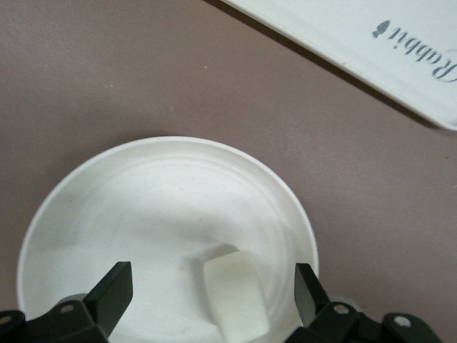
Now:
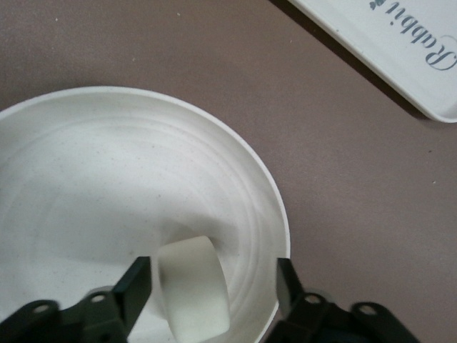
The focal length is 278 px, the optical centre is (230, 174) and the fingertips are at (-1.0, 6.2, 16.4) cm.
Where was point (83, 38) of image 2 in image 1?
[132, 97]
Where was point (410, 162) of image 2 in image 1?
[428, 169]
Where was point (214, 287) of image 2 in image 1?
[253, 294]
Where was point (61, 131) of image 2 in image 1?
[121, 173]
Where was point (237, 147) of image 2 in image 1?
[263, 174]
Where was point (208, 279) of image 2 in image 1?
[248, 287]
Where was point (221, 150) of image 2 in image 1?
[250, 177]
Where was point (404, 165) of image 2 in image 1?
[422, 173]
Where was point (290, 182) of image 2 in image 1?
[314, 198]
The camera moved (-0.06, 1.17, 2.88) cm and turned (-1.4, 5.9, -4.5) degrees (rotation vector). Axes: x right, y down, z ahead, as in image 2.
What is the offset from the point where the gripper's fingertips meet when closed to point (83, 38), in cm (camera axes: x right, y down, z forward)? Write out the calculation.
Same point in image 1: (132, 97)
Lens distortion: small
Corrected for the turn = (132, 97) rotated by (1.4, -5.9, 4.5) degrees = (105, 77)
Shift in y = 77 - 38 = 39 px
Pixels from centre = 77 - 174 = -97 px
Depth = (focal length · move down - pixels from centre · move ahead) / shift = (278 · 1.17 - (-97) · 2.88) / 39 = (325.26 - (-279.36)) / 39 = 604.62 / 39 = 15.5 cm
Right of the camera ≈ -8.3 cm
Down from the camera ≈ -7.7 cm
Offset = (right, down, depth) - fingertips = (-8.3, -7.7, 15.5) - (-1.0, 6.2, 16.4) = (-7.3, -13.9, -0.9) cm
Between the fingers? no
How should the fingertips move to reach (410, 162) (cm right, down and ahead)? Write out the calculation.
Same point in image 1: (428, 169)
Lens distortion: small
Corrected for the turn = (428, 169) rotated by (1.4, -5.9, 4.5) degrees = (388, 176)
Shift in x = 388 - 410 = -22 px
Pixels from centre = 388 - 230 = 158 px
Depth = (focal length · move right - pixels from centre · move ahead) / shift = (278 · (-0.06) - 158 · 2.88) / (-22) = (-16.68 - 455.04) / (-22) = -471.72 / (-22) = 21.4 cm
Right of the camera ≈ 14.0 cm
Down from the camera ≈ -0.9 cm
Offset = (right, down, depth) - fingertips = (14.0, -0.9, 21.4) - (-1.0, 6.2, 16.4) = (15.0, -7.1, 5.0) cm
Between the fingers? no
